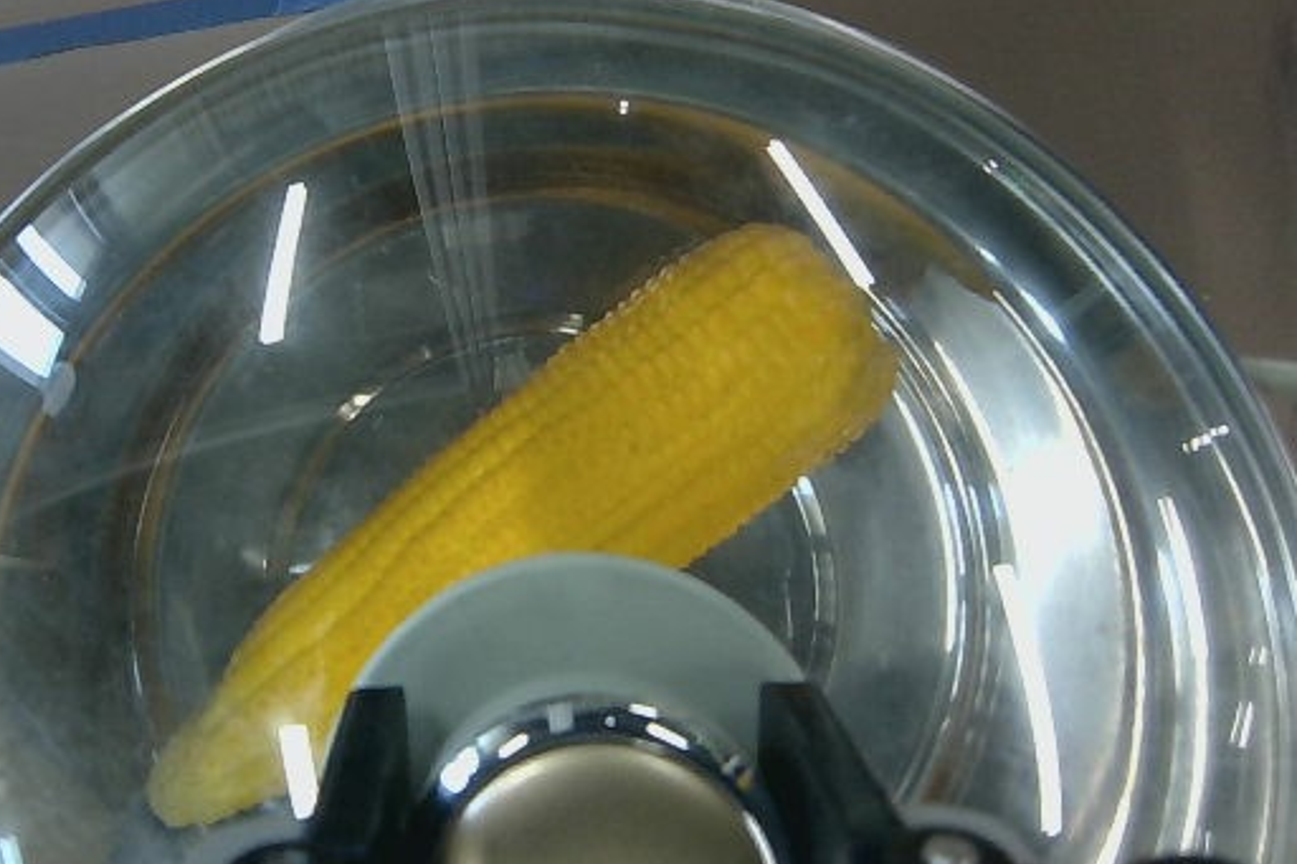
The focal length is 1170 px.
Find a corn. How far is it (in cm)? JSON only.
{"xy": [743, 366], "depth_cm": 22.5}
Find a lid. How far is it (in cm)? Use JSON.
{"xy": [21, 568], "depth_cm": 21.2}
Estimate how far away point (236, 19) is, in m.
0.324
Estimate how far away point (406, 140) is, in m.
0.221
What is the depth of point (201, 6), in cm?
32.4
